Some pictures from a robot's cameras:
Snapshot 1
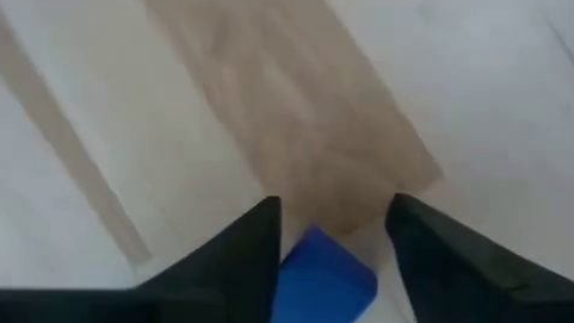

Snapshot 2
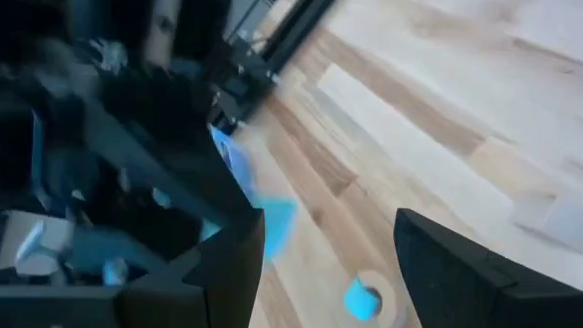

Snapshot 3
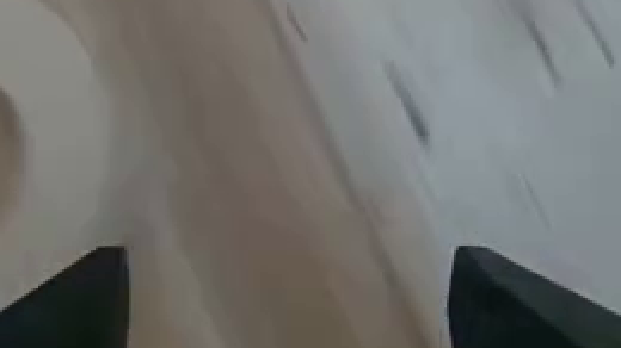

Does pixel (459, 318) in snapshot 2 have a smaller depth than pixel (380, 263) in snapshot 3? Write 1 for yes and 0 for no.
1
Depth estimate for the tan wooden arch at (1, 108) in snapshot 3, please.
15.8 centimetres
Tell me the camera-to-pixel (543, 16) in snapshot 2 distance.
32.0 centimetres
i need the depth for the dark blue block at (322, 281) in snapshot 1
9.7 centimetres
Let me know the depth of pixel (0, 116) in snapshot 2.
13.4 centimetres
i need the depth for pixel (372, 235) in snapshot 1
10.3 centimetres
